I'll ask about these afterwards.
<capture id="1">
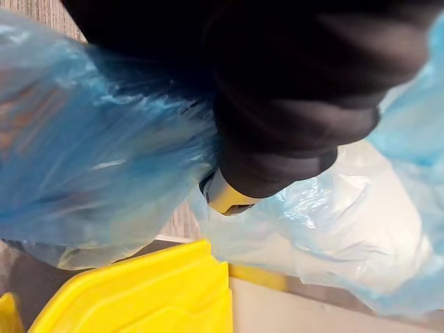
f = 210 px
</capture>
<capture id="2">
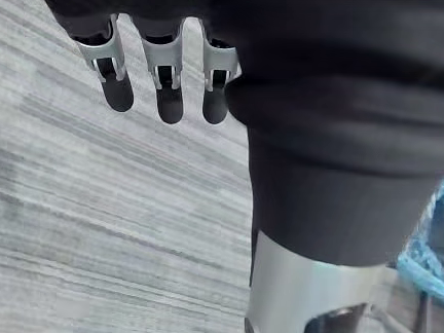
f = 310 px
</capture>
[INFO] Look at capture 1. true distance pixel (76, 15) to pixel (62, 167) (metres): 0.06
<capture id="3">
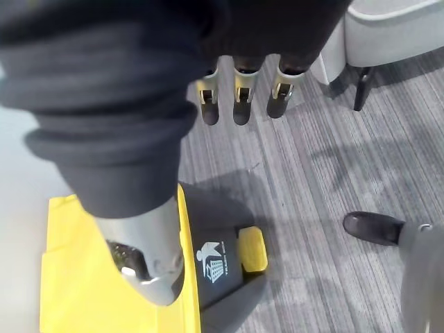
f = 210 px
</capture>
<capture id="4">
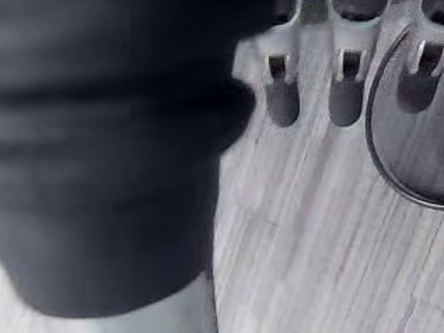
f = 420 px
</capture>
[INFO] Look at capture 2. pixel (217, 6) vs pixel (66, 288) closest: pixel (217, 6)
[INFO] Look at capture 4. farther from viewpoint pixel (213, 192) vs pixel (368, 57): pixel (368, 57)
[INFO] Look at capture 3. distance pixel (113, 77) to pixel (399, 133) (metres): 0.67
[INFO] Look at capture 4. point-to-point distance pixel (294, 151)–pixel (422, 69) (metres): 0.70
